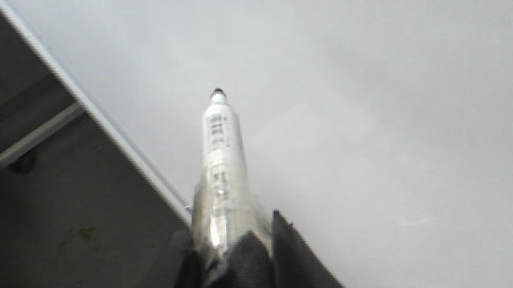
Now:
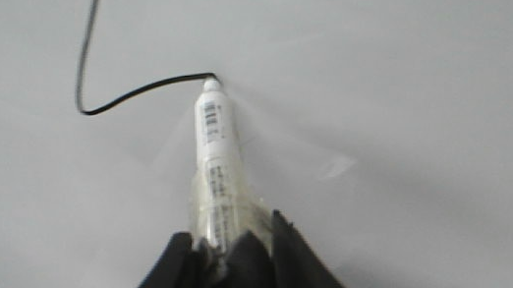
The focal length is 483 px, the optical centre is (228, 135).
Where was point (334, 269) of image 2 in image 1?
out of view
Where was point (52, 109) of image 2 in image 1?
[351, 56]
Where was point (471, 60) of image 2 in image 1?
out of view
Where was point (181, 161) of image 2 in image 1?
[457, 142]
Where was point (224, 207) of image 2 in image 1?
moved
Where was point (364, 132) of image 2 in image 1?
out of view
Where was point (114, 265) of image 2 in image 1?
[310, 205]
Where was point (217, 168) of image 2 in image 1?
moved
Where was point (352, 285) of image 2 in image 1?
out of view
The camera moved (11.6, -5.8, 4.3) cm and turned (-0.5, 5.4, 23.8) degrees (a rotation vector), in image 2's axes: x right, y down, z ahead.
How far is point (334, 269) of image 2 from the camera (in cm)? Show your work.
Same point in image 1: out of view, so can't triangulate
Depth ≈ 23.2 cm
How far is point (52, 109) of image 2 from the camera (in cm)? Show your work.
Same point in image 1: (351, 56)
Lens distortion: small
With the camera's turn undone = (351, 56) rotated by (0.5, -5.4, -23.8) degrees = (263, 20)
Disparity in x = 263 - 52 = 211 px
Pixels from centre = 263 - 228 = 35 px
Depth = (focal length × move right - pixels from centre × move ahead) / disparity = (483 × 11.6 - 35 × 4.3) / 211 = (5602.8 - 150.5) / 211 = 5452.3 / 211 = 25.8 cm
